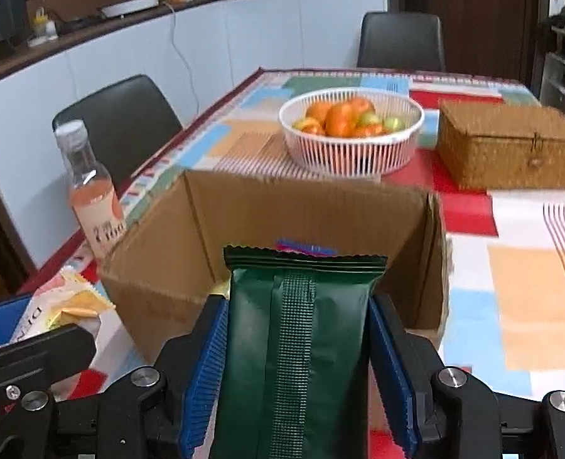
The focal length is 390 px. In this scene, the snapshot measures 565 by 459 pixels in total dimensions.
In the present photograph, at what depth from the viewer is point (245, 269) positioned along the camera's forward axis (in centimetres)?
12.4

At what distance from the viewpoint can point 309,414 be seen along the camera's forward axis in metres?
0.10

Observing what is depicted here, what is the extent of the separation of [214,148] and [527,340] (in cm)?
63.0

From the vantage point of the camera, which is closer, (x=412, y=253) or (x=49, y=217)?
(x=412, y=253)

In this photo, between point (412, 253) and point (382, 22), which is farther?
point (382, 22)

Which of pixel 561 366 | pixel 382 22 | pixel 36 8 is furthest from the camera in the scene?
pixel 382 22

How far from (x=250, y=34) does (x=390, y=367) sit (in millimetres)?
2163

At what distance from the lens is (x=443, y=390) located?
0.07m

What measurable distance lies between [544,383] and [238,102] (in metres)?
0.92

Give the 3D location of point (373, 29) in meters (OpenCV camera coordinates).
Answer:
(0.410, -0.900, 1.553)

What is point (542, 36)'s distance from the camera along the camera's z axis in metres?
1.69

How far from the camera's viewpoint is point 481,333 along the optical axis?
35.2 cm

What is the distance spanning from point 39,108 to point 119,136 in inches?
12.29

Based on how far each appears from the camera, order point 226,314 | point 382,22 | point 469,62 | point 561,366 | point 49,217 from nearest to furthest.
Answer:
1. point 226,314
2. point 561,366
3. point 49,217
4. point 382,22
5. point 469,62

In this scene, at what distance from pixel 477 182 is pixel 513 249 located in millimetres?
145

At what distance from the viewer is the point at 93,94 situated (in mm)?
885

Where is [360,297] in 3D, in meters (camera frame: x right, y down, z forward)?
(0.024, 0.021, 0.116)

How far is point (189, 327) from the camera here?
25.0 centimetres

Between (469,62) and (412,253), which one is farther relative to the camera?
(469,62)

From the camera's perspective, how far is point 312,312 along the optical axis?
11.6 centimetres

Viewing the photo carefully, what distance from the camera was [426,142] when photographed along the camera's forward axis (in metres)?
0.69

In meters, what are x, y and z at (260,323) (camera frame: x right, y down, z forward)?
(-0.007, 0.029, 0.116)

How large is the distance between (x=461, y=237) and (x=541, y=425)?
1.473 feet
